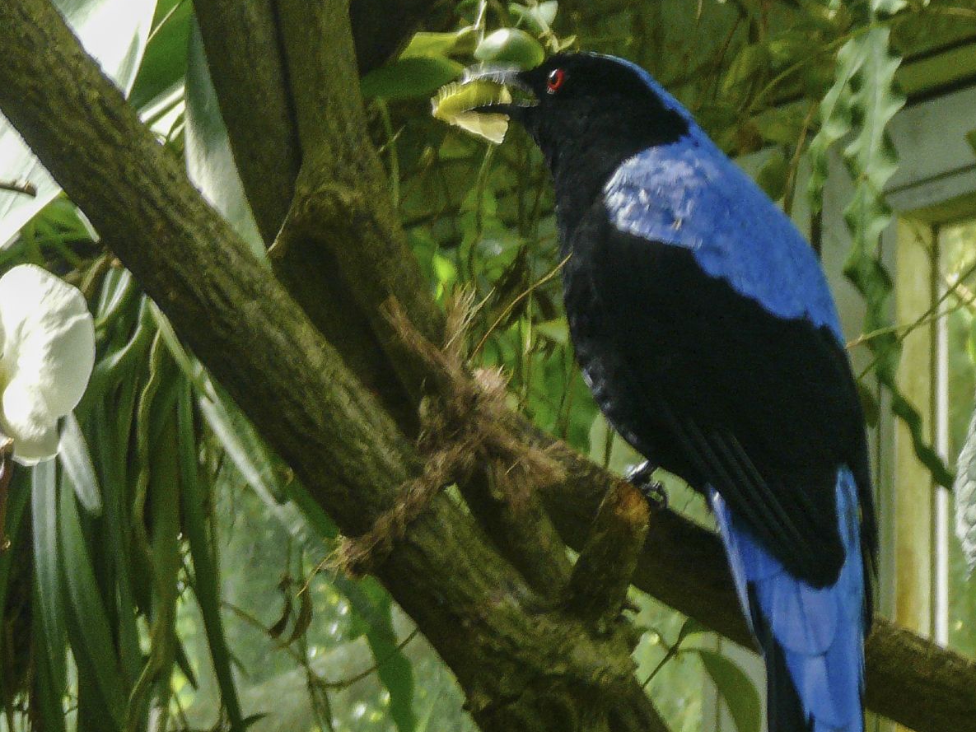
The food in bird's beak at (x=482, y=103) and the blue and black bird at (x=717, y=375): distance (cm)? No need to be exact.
13 cm

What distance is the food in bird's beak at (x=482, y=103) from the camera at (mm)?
683 mm

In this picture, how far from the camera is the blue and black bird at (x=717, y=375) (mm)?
610 mm

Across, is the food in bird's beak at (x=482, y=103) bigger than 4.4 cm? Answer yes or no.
no

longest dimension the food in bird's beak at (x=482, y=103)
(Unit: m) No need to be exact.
0.03 m

